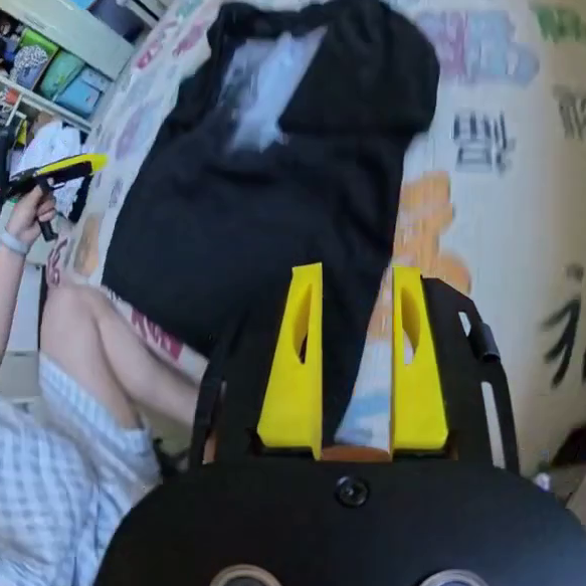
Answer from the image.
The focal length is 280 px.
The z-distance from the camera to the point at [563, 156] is 6 inches.
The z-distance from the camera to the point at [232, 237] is 12 inches.
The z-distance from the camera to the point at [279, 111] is 12 inches.
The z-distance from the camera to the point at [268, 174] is 11 inches.
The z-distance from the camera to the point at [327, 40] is 11 inches.
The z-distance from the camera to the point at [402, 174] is 9 inches.
